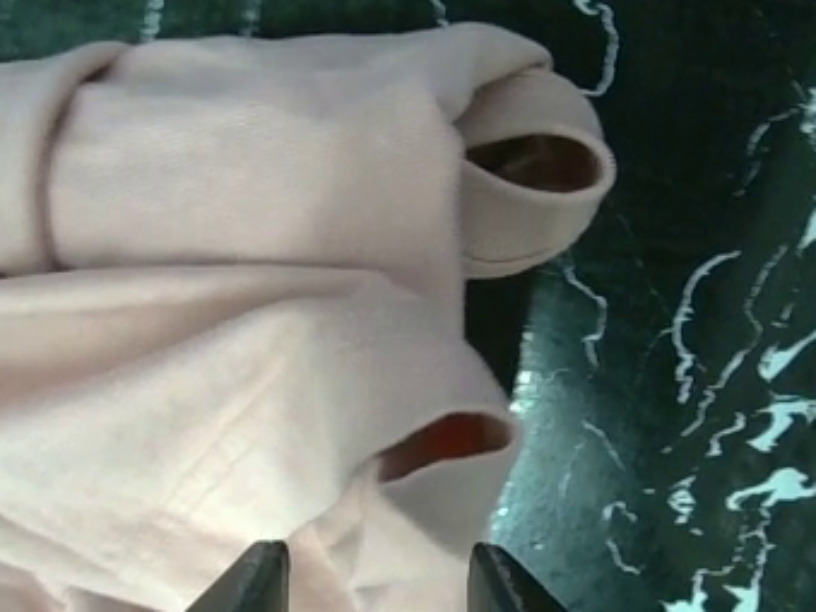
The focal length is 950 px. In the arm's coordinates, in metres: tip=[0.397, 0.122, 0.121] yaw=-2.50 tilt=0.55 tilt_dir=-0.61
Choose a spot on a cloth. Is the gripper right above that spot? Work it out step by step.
Cloth: pixel (83, 321)
Where the gripper would land: (402, 494)
Gap right in the picture ≈ -0.075 m
Gap up in the picture ≈ 0.023 m
Picture right, in the arm's axes = (cos(yaw), sin(yaw)) = (cos(-2.50), sin(-2.50)) = (-0.801, -0.598)
Picture up, in the arm's axes = (-sin(yaw), cos(yaw)) = (0.598, -0.801)
Move = gap right × picture right + gap up × picture up = -0.075 × (-0.801, -0.598) + 0.023 × (0.598, -0.801) = (0.074, 0.026) m
Target = tip + move = (0.397, 0.122) + (0.074, 0.026) = (0.471, 0.148) m
Distance to move = √(0.074² + 0.026²) = 0.078 m
Lined up (within 0.02 m)? 0.078 ≥ 0.02, so no
